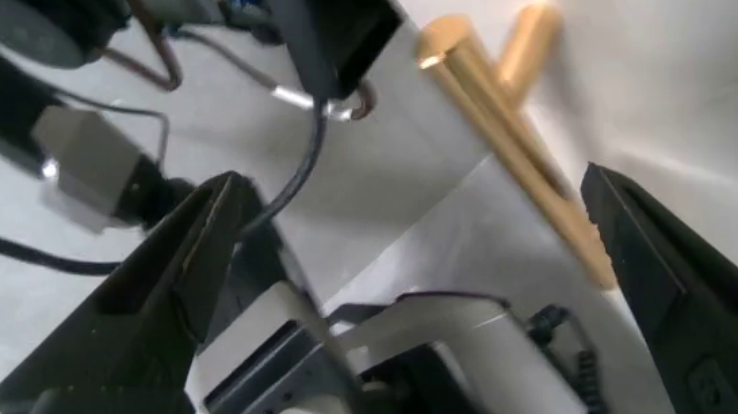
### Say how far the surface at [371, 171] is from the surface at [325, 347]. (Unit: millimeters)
457

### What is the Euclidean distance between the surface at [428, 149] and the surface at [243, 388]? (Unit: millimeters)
565

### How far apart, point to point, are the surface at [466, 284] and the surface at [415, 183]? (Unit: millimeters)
230

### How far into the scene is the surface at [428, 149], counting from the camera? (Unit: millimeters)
869

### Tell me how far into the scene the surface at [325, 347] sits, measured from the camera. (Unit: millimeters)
460

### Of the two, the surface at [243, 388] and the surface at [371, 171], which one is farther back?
surface at [371, 171]

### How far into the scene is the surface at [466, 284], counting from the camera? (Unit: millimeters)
884

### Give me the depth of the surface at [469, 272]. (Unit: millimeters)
890

